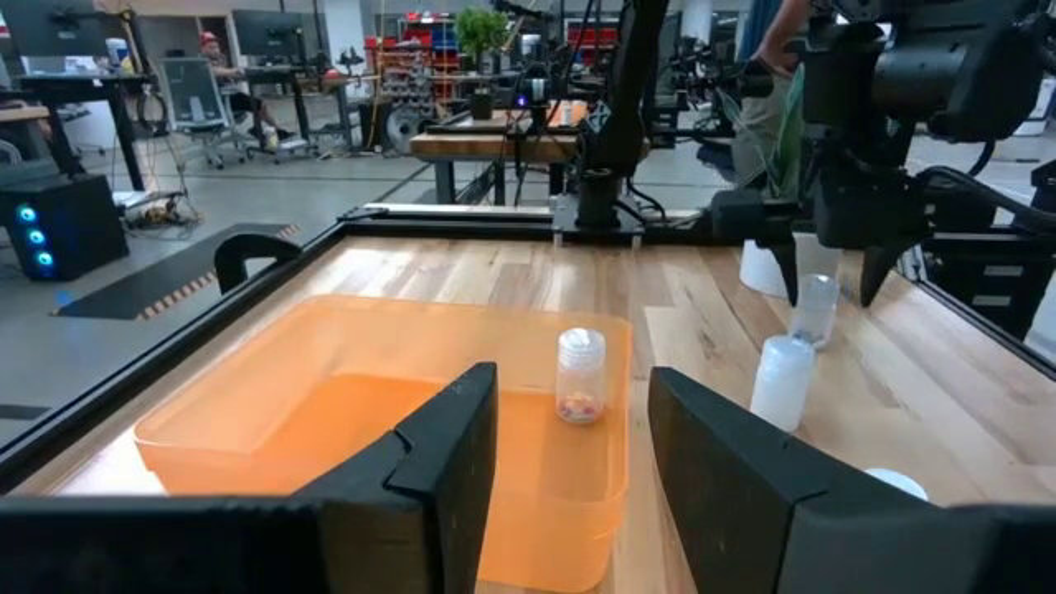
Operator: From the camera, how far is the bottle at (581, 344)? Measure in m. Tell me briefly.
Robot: The bottle at (581, 344) has a depth from the camera of 0.366 m.
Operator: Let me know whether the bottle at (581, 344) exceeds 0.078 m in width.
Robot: no
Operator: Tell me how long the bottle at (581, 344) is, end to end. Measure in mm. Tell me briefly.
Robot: The true length of the bottle at (581, 344), not its pixel size, is 67 mm.
